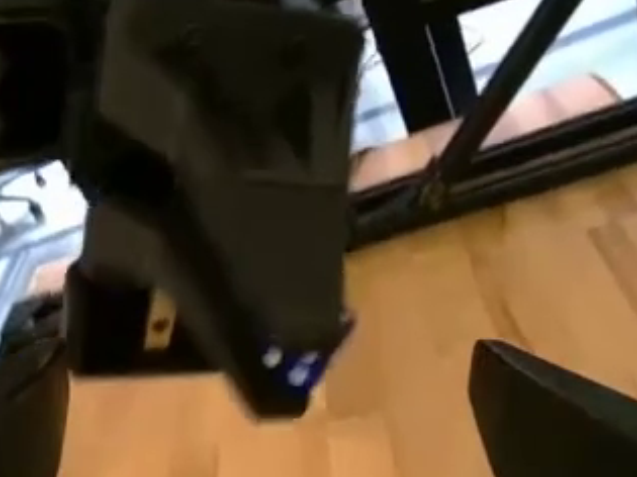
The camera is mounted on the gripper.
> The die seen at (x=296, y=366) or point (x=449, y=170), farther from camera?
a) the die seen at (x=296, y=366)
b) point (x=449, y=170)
b)
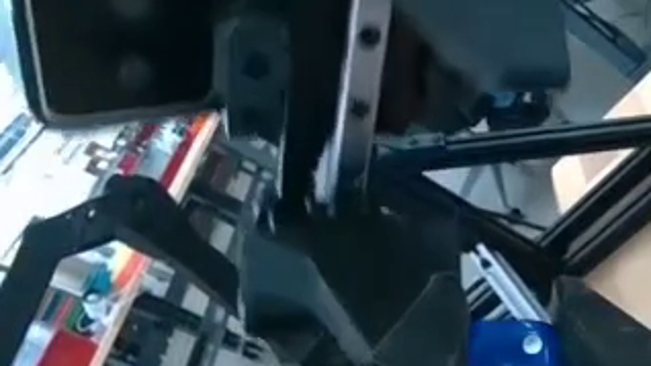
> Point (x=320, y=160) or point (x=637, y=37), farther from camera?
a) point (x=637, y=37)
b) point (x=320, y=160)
a)
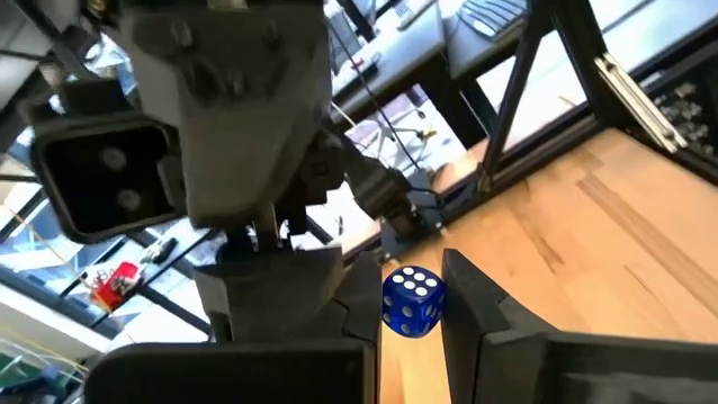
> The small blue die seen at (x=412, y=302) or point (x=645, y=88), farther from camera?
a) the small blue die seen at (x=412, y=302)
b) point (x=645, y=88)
b)
